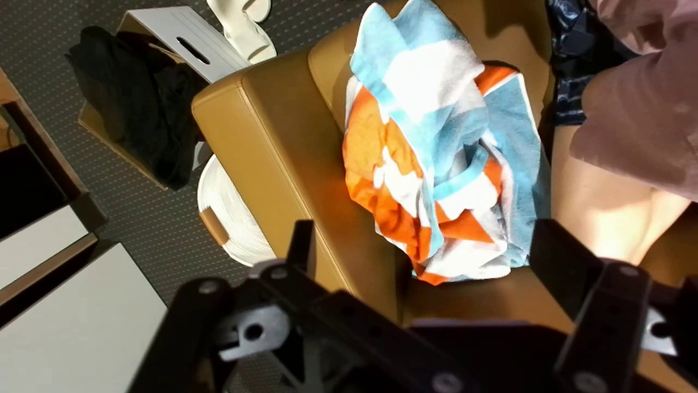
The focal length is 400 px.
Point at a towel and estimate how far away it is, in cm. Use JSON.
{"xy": [437, 152], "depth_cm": 64.8}
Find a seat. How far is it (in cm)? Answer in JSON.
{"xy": [480, 301], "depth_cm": 73.5}
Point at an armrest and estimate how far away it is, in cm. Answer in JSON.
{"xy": [272, 131], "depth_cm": 57.7}
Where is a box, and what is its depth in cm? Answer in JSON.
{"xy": [201, 41], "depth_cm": 112.4}
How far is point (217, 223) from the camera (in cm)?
114.4
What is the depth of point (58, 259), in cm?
150.5
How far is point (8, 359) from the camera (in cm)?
127.1
